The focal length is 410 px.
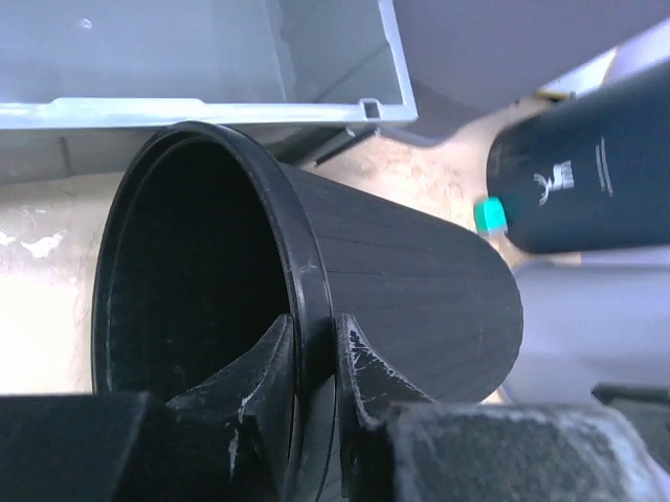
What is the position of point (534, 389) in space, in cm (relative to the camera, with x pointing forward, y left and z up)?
(53.5, -25.7, -17.9)

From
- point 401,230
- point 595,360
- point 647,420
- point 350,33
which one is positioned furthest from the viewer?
point 595,360

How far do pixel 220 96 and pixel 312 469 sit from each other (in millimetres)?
375

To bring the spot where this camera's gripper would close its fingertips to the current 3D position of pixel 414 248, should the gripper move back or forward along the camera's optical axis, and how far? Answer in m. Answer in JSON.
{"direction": "forward", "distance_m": 0.061}

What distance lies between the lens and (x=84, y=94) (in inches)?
13.56

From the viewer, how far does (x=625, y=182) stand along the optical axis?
0.45 meters

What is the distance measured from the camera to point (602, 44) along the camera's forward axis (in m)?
0.35

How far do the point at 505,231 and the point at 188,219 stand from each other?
469 mm

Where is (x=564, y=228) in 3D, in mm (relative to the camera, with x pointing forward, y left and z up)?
(531, -295, 34)

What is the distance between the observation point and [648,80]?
0.44 m

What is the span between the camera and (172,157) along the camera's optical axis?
0.710ft

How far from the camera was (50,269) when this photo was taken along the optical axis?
0.32m

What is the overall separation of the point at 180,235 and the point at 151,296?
0.04m

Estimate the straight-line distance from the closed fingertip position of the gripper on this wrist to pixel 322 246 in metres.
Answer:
0.03

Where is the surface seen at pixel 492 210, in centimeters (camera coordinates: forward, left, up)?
(57.5, -21.6, 6.2)

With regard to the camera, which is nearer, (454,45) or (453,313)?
(453,313)

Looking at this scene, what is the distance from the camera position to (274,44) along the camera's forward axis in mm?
441

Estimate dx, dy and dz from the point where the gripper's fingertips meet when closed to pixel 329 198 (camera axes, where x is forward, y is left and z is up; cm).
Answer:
(2.7, -0.3, 4.9)

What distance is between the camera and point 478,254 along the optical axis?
0.926ft

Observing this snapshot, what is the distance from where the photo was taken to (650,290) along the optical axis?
1.481ft

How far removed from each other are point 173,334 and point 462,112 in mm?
378

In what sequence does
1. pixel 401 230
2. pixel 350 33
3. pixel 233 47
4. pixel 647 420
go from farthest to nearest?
1. pixel 233 47
2. pixel 350 33
3. pixel 647 420
4. pixel 401 230

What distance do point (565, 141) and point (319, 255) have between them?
18.93 inches

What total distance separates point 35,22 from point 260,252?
0.932ft

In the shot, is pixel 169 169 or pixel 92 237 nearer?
pixel 169 169

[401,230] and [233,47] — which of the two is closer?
[401,230]

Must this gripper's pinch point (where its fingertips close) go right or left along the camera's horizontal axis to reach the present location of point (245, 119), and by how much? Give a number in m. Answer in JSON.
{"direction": "left", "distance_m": 0.048}
